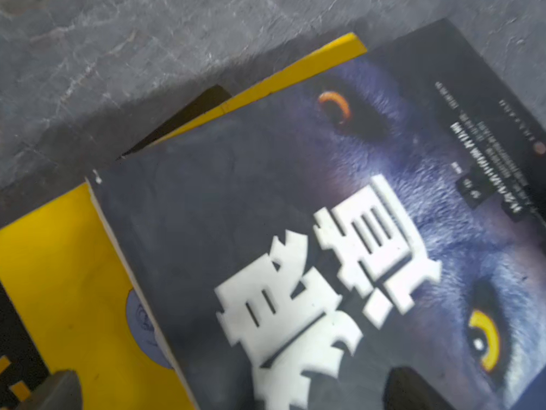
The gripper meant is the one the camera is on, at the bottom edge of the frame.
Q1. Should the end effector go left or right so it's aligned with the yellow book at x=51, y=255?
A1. left

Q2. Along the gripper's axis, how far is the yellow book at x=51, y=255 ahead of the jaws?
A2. 0.054 meters

